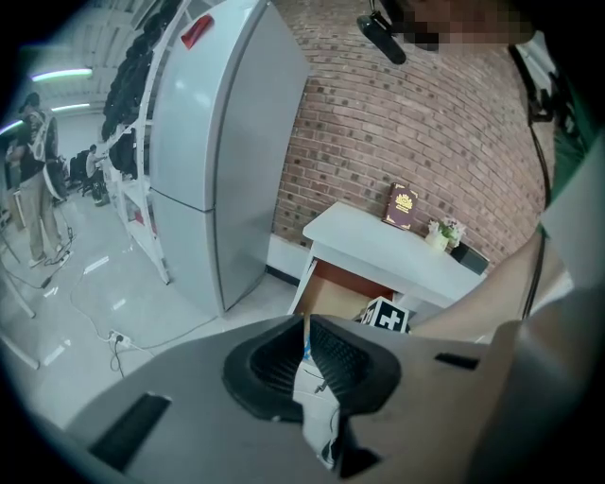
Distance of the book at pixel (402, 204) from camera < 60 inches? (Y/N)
Y
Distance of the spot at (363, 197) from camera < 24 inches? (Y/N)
N
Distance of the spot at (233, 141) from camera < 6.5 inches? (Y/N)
N
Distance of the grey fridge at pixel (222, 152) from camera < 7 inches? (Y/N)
N
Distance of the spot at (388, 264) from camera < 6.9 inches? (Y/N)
N
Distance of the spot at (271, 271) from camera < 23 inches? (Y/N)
N
